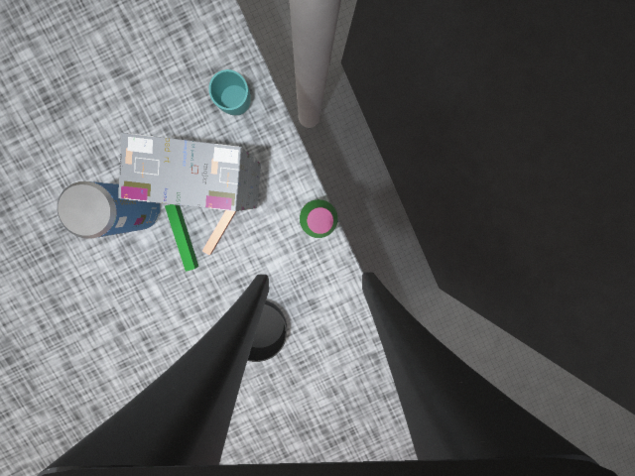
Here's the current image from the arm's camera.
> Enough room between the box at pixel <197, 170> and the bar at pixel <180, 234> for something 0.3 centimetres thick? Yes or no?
yes
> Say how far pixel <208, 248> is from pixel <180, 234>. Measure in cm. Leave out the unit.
4.6
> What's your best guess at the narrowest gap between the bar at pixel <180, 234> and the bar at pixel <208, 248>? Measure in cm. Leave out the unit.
1.6
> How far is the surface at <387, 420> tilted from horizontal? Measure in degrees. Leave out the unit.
0
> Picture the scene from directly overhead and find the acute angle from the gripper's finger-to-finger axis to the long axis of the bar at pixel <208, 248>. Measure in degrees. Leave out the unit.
58
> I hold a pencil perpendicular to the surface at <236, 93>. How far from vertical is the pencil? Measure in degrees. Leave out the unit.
0
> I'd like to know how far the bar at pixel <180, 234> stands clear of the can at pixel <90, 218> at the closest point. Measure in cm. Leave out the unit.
1.3
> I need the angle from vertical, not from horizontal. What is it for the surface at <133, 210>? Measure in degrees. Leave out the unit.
0
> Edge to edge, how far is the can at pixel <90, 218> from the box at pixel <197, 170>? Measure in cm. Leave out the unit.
2.4
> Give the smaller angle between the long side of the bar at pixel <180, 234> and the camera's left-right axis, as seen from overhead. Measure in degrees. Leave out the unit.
75
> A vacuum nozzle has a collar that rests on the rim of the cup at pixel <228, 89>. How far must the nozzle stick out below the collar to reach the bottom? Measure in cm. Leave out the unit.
4.1
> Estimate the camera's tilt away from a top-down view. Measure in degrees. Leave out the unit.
7
